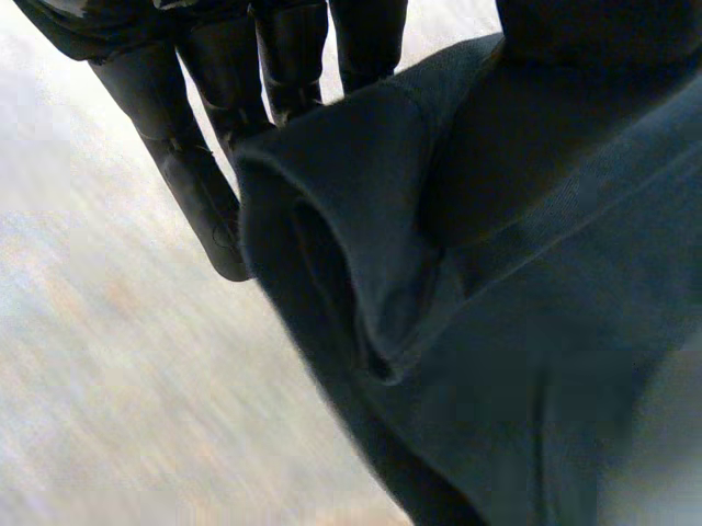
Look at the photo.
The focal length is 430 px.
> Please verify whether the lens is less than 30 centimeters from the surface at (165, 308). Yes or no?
No
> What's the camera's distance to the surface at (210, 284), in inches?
21.7 inches
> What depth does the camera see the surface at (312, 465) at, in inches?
20.5 inches
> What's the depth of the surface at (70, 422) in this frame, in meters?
0.487 meters
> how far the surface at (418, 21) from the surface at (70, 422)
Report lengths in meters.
0.761 meters
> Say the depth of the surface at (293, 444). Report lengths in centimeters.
52.3 centimeters
